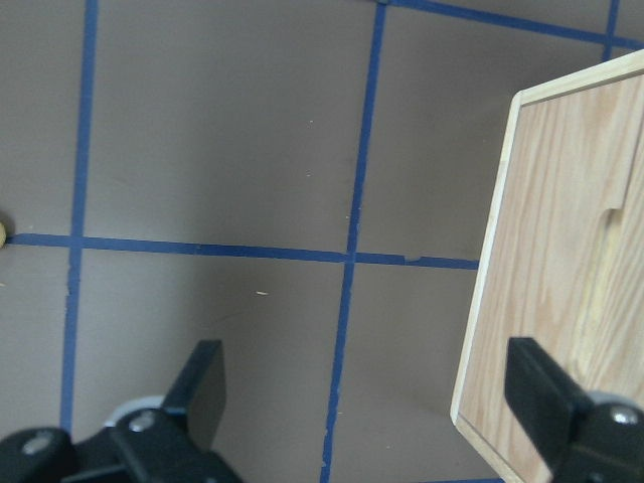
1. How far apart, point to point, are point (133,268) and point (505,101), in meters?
0.376 m
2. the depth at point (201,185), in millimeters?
410 mm
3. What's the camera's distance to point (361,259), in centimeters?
44.5 cm
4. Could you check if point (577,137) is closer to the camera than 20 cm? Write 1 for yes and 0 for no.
0
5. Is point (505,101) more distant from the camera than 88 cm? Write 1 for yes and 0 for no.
0
